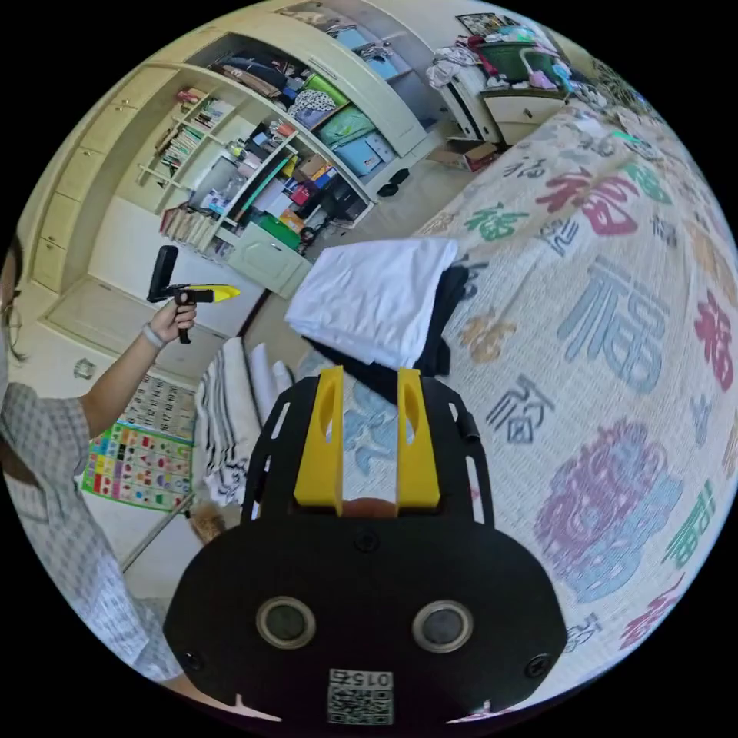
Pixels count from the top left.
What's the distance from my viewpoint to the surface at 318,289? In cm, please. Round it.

38 cm

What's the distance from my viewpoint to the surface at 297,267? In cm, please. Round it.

169 cm

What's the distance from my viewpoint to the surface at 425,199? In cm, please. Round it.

111 cm

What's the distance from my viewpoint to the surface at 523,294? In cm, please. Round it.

20 cm

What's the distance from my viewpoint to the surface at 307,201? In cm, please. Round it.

152 cm

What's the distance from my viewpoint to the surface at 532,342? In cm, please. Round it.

19 cm

